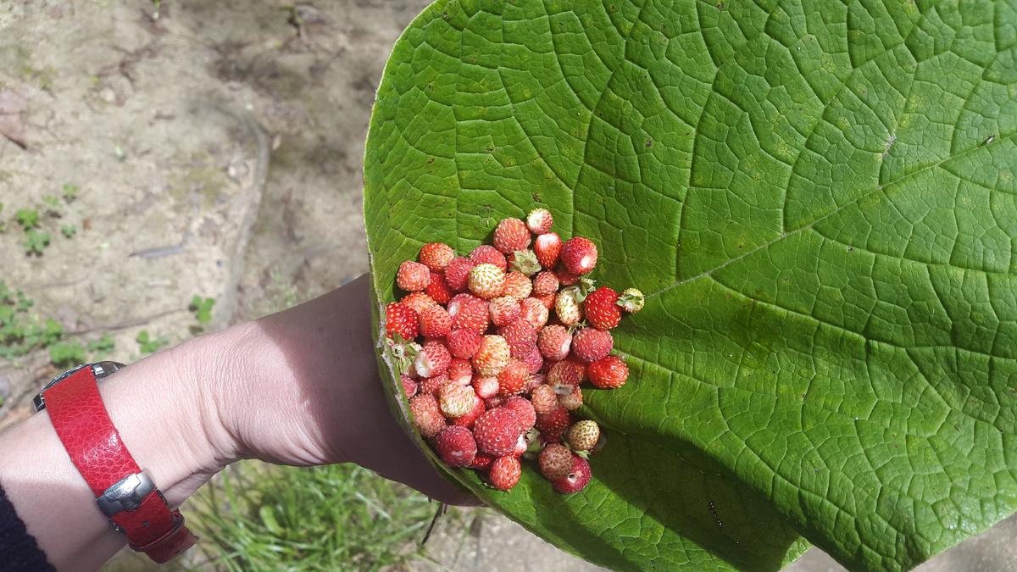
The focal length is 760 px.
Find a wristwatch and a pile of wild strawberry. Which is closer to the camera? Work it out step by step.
Wristwatch: at (111, 463), depth ≈ 23.0 cm
Pile of wild strawberry: at (508, 351), depth ≈ 20.1 cm
Depths: 20.1 < 23.0
Closer: pile of wild strawberry
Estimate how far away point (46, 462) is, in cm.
22.7
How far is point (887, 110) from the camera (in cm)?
16.8
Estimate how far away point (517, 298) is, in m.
0.208
